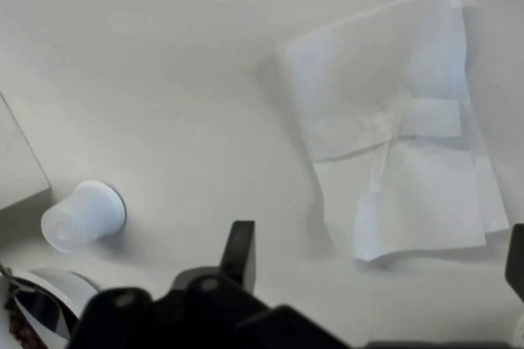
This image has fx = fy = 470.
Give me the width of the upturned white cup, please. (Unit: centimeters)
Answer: 4cm
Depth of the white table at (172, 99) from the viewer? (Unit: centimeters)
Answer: 35cm
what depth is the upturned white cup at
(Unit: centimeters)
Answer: 36cm
